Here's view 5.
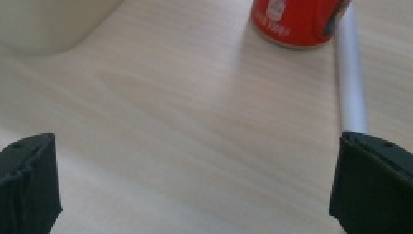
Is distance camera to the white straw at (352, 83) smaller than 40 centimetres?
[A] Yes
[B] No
A

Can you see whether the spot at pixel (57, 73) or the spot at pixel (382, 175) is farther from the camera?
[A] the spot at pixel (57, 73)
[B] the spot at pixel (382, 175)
A

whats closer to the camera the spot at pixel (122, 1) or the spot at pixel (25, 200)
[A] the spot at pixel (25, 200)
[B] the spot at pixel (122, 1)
A

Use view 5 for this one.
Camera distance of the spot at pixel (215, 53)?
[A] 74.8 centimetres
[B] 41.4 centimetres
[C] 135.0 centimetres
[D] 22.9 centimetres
D

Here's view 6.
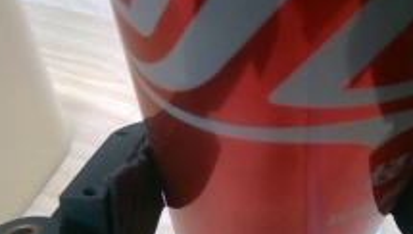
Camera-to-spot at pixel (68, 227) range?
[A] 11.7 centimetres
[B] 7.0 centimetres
B

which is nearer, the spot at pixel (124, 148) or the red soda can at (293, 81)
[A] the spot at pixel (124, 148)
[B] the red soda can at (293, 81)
B

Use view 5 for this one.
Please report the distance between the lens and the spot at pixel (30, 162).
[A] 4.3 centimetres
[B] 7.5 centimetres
B

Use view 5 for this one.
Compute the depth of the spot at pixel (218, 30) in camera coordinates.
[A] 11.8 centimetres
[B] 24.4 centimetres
B

